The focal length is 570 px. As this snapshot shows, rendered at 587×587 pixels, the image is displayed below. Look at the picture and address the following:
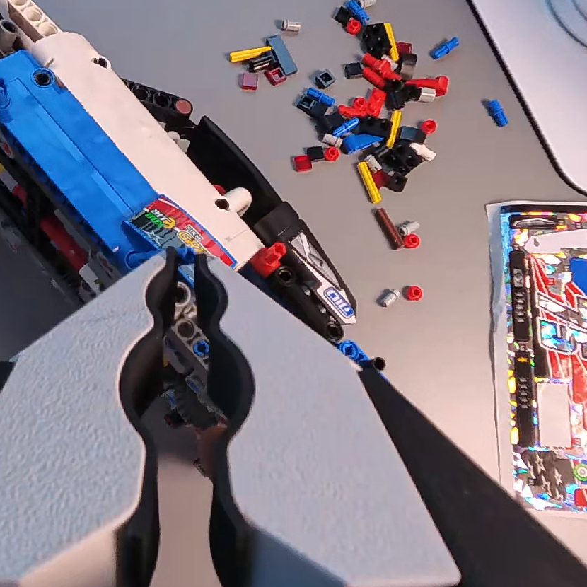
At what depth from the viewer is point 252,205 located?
20.6cm

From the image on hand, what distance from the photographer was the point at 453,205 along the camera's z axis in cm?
33.5

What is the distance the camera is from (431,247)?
0.33 metres

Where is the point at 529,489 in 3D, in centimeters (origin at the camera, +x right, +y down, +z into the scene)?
(11.3, 9.8, 30.7)

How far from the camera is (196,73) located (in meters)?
0.31

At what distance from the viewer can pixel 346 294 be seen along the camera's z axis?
205mm

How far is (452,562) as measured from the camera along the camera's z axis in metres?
0.07

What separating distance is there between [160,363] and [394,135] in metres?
0.25

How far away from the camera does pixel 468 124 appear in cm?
34.9

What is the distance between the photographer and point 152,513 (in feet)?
0.75

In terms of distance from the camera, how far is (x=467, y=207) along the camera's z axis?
1.106ft

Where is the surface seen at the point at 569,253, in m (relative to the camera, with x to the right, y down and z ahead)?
(0.141, -0.021, 0.333)

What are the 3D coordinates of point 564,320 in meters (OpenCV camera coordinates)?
(0.135, 0.014, 0.324)
